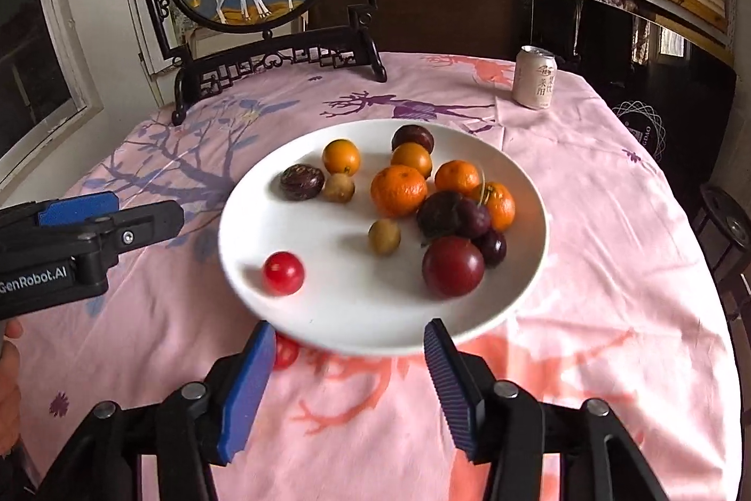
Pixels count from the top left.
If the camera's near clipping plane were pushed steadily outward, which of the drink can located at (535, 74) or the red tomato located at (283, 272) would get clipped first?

The red tomato

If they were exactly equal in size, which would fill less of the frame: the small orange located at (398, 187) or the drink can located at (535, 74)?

The drink can

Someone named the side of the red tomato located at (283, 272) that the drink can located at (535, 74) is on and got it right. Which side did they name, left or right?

Right

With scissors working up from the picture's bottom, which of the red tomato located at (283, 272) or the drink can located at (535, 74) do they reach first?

The red tomato

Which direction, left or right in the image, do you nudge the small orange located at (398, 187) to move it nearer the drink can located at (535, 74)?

Right

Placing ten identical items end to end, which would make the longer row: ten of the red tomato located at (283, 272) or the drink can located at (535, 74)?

The drink can

